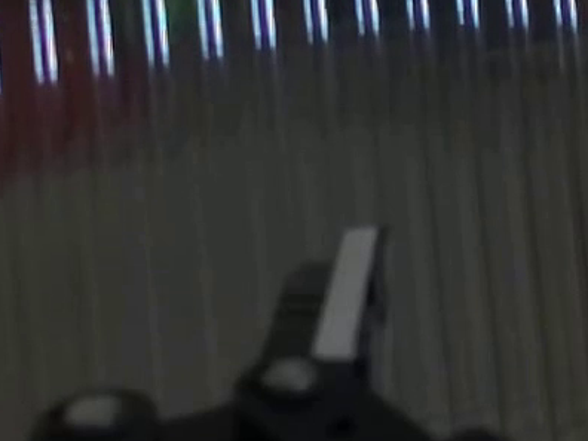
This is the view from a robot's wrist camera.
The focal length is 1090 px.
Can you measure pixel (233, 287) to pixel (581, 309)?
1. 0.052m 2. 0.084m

2

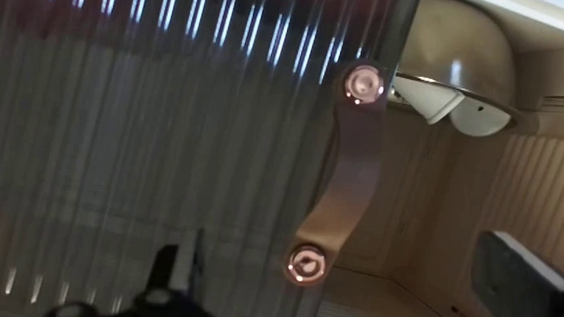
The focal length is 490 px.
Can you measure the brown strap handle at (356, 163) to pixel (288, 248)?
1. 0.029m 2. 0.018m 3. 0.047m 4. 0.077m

3

